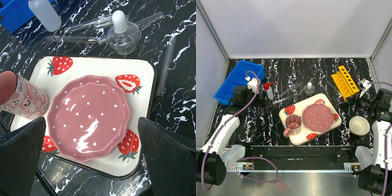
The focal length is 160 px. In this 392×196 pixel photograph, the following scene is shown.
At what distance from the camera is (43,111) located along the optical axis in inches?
16.09

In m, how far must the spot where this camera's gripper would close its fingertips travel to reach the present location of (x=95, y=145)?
0.203

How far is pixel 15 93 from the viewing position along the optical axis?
0.319 m

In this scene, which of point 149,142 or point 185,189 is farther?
point 149,142

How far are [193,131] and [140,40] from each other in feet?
0.814

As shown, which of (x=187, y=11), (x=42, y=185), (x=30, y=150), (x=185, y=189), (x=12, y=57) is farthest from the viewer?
(x=12, y=57)

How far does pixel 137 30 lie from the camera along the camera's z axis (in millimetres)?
371

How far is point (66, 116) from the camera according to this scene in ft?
1.256

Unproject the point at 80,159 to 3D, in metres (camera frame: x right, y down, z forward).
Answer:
(-0.036, 0.125, 0.321)

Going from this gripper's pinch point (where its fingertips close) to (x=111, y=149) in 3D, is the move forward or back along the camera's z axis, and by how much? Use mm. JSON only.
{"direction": "forward", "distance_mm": 160}

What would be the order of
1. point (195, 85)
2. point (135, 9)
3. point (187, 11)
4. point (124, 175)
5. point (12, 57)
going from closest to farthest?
point (124, 175), point (195, 85), point (187, 11), point (135, 9), point (12, 57)

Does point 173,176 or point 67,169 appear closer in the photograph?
point 173,176

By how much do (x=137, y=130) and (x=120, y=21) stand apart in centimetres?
22.7

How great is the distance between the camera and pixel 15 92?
12.60 inches

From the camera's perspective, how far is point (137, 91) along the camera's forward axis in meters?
0.360

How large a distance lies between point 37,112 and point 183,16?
17.02 inches

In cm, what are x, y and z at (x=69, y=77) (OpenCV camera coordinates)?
(-7.9, -5.5, 43.6)

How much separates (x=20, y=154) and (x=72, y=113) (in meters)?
0.286

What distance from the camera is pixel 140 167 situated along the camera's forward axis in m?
0.307

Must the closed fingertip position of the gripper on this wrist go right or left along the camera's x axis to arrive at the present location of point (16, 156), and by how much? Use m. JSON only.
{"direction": "left", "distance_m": 0.041}

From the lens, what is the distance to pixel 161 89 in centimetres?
34.2

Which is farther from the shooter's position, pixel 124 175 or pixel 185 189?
pixel 124 175

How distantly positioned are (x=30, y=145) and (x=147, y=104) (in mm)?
268

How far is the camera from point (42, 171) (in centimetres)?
36.7

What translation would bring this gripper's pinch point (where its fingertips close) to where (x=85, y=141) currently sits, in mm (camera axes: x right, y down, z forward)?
(-21, 73, 197)

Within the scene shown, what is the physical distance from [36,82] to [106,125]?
0.845 feet

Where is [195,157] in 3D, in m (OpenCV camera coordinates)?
(0.040, 0.024, 0.066)
